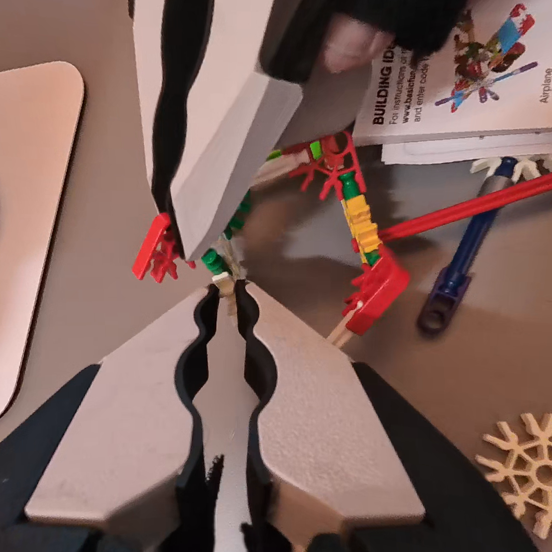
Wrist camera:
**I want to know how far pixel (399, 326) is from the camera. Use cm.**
16.2

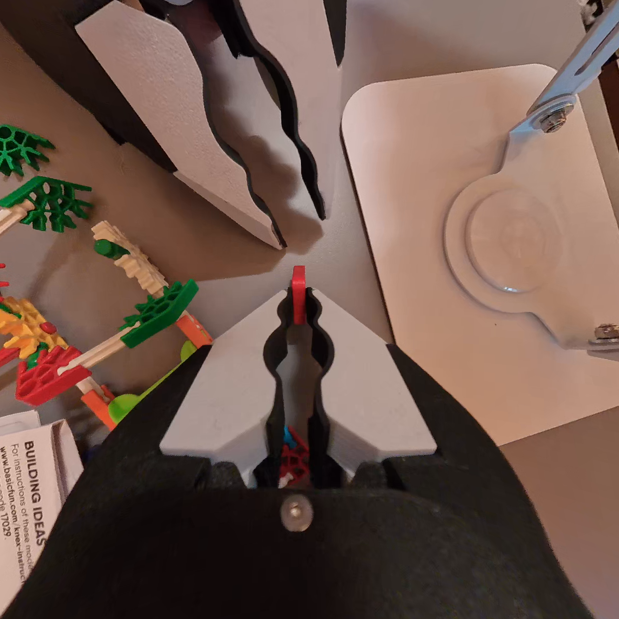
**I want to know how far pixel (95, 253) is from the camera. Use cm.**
14.4

